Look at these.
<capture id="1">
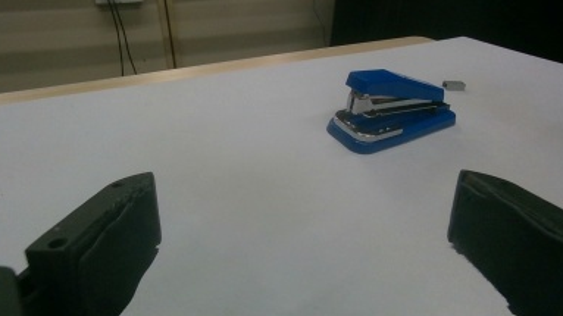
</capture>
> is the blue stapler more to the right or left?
right
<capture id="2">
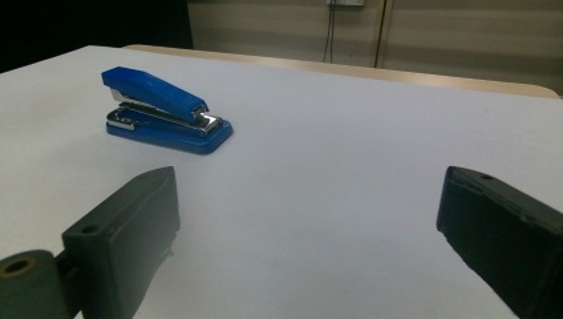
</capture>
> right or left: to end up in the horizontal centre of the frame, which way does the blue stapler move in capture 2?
right
